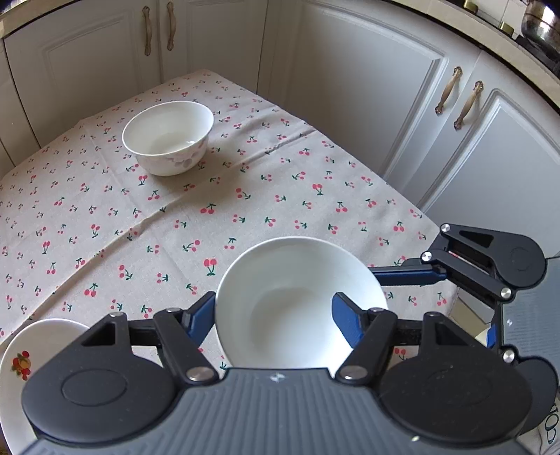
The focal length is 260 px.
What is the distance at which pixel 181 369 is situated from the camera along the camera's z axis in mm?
61

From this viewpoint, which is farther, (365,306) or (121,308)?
(121,308)

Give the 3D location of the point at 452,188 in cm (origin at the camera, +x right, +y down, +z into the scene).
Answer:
(46.4, -12.5, 57.1)

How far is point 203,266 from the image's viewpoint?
0.23 m

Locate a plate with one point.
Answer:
(21, 354)

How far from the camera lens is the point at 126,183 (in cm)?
27.2

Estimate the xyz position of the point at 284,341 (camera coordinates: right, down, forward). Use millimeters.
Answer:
(4, 66, 153)

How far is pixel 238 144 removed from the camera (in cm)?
32.6

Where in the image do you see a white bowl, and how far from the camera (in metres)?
(298, 301), 0.163 metres

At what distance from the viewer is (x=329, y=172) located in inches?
12.45

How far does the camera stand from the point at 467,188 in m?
0.53

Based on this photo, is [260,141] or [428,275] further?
[260,141]

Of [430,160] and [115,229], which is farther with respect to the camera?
[430,160]

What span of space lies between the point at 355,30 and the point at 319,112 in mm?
307

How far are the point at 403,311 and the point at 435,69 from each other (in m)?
0.56

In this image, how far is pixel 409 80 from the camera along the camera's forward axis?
500 millimetres

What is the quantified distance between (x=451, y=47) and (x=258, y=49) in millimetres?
619

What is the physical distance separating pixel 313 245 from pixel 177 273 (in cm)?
13.3

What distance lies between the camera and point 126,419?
40 millimetres
